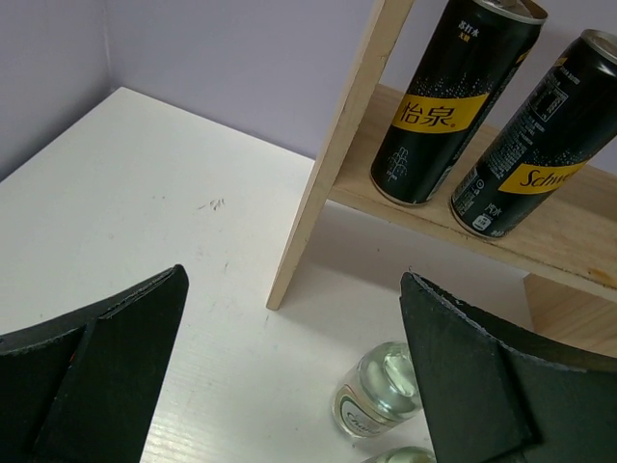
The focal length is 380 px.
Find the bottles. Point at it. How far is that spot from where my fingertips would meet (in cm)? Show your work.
Where the fingertips would meet: at (292, 279), depth: about 14.9 cm
Bottles: at (379, 391), depth: about 30.5 cm
Ahead = object depth - fingertip depth = 30.5 - 14.9 = 15.6 cm
Right of the fingertips: about 6.5 cm
Down from the fingertips: about 11.0 cm
Straight-line distance = sqrt(ahead^2 + right^2 + down^2) = sqrt(15.6^2 + 6.5^2 + 11.0^2) = 20.2 cm
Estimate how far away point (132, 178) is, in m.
0.518
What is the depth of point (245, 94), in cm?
60.1
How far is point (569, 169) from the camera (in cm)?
24.4
